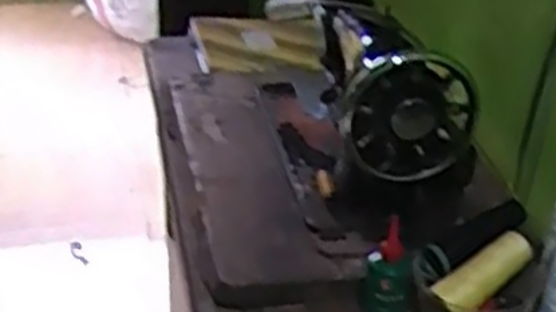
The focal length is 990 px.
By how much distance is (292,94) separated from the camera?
1.374m

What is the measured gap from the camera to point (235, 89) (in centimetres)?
140.9

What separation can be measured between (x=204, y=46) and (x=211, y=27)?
0.036 m

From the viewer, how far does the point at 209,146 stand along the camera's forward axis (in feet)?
4.147

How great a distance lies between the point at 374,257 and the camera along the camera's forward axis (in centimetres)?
92.2

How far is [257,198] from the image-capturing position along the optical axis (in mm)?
1139

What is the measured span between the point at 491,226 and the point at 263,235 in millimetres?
250

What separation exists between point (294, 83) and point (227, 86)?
10.0 centimetres

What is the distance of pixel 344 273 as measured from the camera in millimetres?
1021

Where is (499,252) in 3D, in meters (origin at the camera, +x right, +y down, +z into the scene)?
(0.213, 0.093, 0.938)

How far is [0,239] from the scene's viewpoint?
2720mm

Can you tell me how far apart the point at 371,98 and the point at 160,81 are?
1.863 ft

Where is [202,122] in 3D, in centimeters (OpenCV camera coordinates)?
(-9.8, -4.4, 133.4)

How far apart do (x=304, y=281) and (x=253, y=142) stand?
26.6 centimetres

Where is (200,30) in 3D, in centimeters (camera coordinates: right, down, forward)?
(-12.1, -19.7, 160.0)

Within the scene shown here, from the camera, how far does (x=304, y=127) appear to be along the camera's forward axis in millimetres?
1294

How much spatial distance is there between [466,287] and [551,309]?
90 mm

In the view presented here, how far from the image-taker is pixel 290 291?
1.000 m
